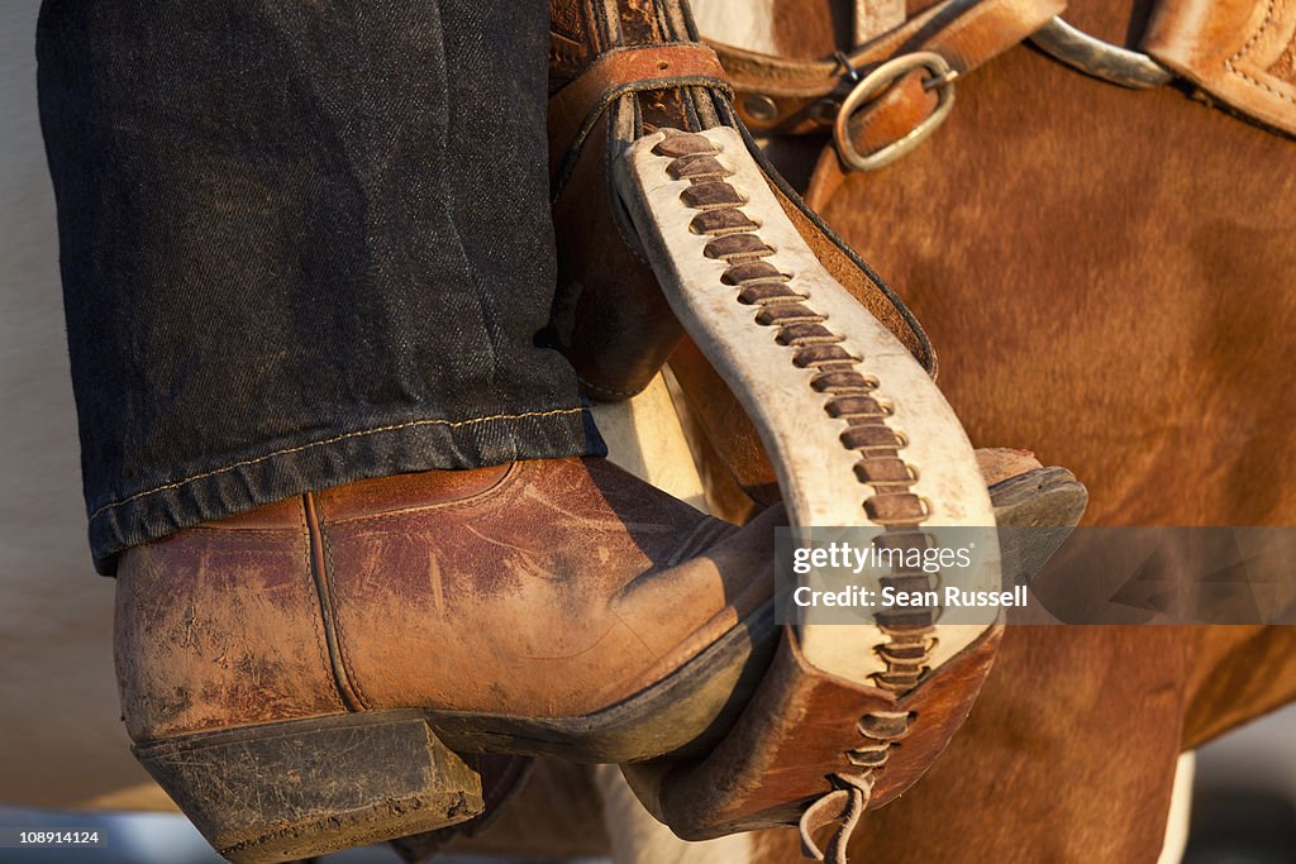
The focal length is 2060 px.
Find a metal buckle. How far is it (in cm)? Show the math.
Position in the image: (880, 85)
Endpoints: (842, 158), (946, 60)
Size in pixels = √((946 - 842)² + (158 - 60)²) = 143 px
Real size ≈ 4.9 cm
Distance from the camera = focal length · real size / size in pixels = 2060 · 4.9 / 143 = 70.6 cm
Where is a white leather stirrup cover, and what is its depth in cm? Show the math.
Position in the image: (790, 383)
Endpoints: (657, 135), (968, 644)
Size in pixels = √((968 - 657)² + (644 - 135)²) = 596 px
Real size ≈ 16.5 cm
Distance from the camera = focal length · real size / size in pixels = 2060 · 16.5 / 596 = 57.0 cm
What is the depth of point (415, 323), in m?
0.58
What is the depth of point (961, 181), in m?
0.72
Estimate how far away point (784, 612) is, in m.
0.56
